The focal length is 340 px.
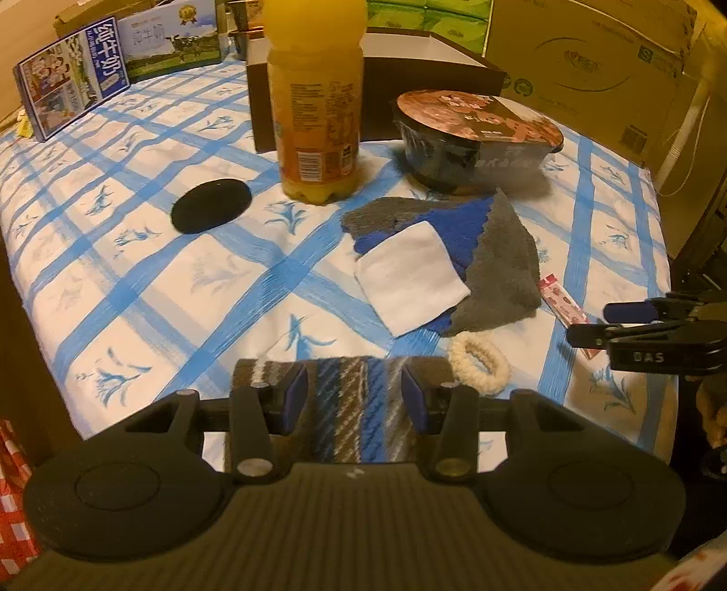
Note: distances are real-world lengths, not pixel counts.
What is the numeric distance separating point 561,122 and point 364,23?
0.546 metres

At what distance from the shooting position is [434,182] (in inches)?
13.80

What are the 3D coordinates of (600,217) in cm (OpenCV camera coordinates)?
(33.5, -9.6, 36.4)

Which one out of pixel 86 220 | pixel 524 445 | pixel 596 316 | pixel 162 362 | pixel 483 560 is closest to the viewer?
pixel 483 560

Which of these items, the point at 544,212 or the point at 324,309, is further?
the point at 544,212

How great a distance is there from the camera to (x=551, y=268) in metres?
0.302

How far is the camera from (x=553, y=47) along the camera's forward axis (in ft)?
1.451

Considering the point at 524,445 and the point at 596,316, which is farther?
the point at 596,316

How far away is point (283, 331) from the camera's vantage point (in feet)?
0.810

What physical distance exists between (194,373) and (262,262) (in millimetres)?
113

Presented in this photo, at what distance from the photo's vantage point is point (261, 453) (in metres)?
0.065

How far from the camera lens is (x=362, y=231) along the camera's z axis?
0.298 meters

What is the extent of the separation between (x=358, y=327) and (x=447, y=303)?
71 mm

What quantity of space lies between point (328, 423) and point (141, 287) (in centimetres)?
20.6

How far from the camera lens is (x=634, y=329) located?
0.163 m

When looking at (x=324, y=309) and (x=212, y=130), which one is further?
(x=212, y=130)

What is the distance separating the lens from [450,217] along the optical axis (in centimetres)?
27.4

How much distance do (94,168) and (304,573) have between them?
570 mm

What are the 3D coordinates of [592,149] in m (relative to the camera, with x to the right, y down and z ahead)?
(0.451, -0.262, 0.486)

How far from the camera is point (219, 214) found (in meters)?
0.317

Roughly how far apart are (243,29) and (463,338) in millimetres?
853

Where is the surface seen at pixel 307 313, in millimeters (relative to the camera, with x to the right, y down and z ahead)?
(-35, 19, 258)

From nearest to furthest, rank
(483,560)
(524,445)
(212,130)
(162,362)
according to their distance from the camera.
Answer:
(483,560) < (524,445) < (162,362) < (212,130)
